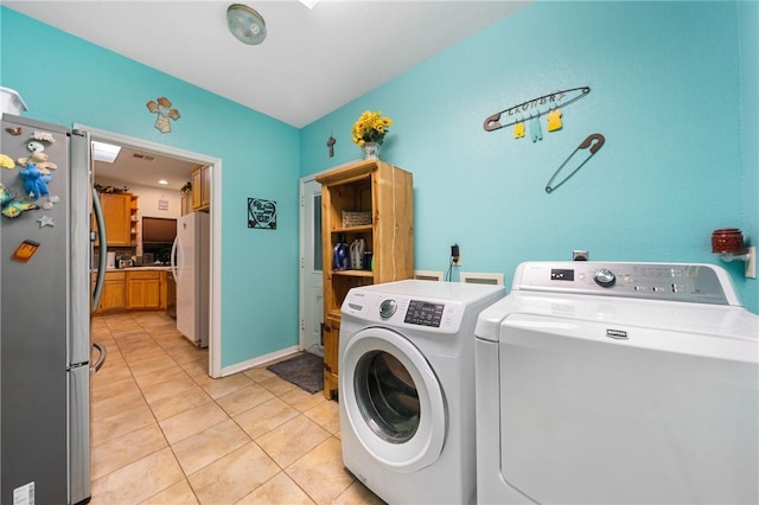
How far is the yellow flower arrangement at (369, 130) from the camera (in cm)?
205.6
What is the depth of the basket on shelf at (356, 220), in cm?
221.5
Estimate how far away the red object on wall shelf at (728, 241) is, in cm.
103.9
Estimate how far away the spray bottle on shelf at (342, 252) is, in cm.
220.5
